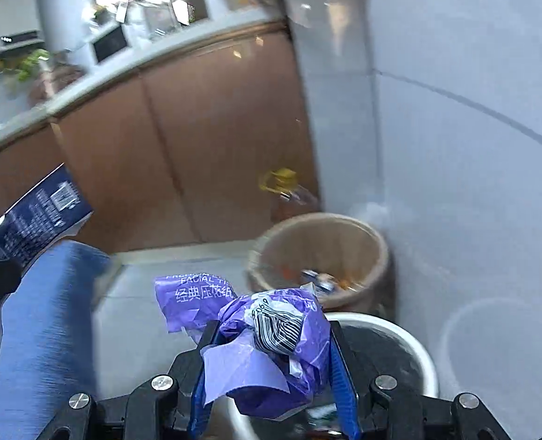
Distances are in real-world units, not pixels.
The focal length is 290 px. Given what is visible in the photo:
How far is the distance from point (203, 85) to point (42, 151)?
651 millimetres

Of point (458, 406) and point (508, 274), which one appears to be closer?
point (458, 406)

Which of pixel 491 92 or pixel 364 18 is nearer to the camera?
pixel 491 92

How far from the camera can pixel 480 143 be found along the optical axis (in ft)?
0.55

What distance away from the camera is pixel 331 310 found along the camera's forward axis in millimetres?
463

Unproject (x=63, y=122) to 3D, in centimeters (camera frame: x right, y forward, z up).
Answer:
(-76.4, 82.5, 39.1)

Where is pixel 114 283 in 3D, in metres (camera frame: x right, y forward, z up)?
(-0.683, 1.099, -0.261)

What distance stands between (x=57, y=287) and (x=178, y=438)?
39.0cm

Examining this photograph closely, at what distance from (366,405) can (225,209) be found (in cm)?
90.9

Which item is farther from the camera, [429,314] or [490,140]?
[429,314]

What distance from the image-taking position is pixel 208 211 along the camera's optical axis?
96.7 centimetres

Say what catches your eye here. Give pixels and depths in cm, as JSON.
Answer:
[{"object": "crumpled purple tissue wrapper", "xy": [269, 351], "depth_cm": 9.3}, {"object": "tan bin", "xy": [325, 248], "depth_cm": 71.1}, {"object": "black liner", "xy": [418, 365], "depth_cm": 29.0}]

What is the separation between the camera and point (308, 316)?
0.343 feet

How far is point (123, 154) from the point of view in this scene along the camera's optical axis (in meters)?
0.88

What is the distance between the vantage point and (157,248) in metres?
1.10

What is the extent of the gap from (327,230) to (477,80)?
55.4cm

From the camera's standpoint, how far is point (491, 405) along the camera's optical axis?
0.14 m

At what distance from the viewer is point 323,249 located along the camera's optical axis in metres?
0.71
